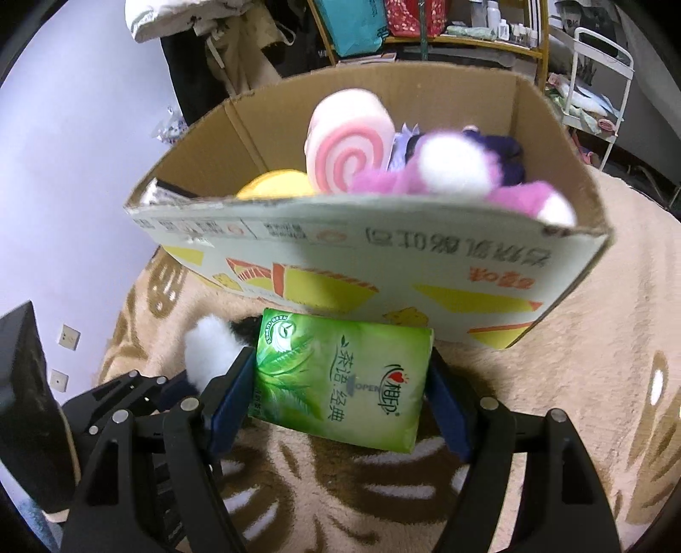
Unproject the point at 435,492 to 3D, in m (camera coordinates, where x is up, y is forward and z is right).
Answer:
(-0.124, 0.110, 0.057)

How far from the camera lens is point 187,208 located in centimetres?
9.1

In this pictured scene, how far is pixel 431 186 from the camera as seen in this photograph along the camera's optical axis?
0.190ft

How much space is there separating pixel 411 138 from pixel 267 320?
14.8cm

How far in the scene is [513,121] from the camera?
0.125m

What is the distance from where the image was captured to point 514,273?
0.225 ft

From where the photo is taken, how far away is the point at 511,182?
0.126 m

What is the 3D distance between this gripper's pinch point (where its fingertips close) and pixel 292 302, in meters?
0.053

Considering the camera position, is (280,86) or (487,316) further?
(280,86)

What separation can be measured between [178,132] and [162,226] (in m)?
0.898

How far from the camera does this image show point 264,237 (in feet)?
0.315

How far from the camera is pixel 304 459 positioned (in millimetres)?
138

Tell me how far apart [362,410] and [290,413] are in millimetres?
30

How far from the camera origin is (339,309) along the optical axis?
0.483 ft

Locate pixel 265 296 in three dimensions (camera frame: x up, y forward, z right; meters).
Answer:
(-0.010, 0.175, -0.050)

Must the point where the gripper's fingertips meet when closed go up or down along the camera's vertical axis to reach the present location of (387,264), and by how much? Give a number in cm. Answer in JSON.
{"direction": "up", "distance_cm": 4.3}

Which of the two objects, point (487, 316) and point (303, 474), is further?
point (303, 474)

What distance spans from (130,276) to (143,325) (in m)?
0.852

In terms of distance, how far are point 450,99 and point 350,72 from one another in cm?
7.2

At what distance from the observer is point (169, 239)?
13.8 centimetres

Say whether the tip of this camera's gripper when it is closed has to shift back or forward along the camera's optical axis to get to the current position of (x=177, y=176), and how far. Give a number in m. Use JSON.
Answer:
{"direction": "forward", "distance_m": 0.035}

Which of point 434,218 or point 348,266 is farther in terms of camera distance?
point 348,266

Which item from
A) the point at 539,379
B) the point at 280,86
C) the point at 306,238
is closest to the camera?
the point at 306,238

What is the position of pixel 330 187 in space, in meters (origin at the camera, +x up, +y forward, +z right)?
(0.063, 0.167, -0.006)

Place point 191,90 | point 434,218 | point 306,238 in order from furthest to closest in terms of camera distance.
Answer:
point 191,90, point 306,238, point 434,218

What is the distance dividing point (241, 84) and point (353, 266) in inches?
36.07

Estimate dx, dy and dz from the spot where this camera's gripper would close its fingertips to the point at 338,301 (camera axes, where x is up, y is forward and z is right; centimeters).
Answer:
(2.7, 0.6, -0.1)
